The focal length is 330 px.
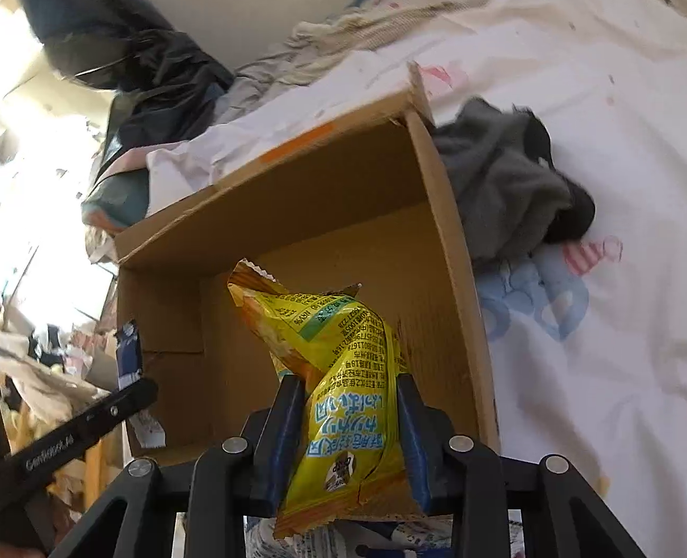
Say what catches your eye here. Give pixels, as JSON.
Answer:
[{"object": "yellow chip bag", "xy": [338, 366]}]

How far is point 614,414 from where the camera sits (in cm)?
13.4

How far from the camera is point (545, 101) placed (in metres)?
0.27

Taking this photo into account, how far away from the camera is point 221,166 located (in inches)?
21.33

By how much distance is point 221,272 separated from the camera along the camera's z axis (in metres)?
0.32

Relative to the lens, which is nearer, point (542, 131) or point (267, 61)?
point (542, 131)

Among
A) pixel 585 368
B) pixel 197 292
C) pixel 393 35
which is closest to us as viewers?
pixel 585 368

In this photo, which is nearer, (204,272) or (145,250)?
(145,250)

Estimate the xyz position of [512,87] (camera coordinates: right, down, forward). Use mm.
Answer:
(206, -242, 312)

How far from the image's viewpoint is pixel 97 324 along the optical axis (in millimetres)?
2011

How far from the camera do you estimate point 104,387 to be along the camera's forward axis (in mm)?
1277

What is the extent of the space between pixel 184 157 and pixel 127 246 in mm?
349

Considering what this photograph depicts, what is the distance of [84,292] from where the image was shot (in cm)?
203.4

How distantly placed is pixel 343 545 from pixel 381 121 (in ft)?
0.80

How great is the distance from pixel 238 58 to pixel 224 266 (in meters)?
1.47

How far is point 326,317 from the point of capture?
111mm

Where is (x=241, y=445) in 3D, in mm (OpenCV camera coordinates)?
(-26, 41, 70)

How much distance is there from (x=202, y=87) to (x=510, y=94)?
2.439 ft
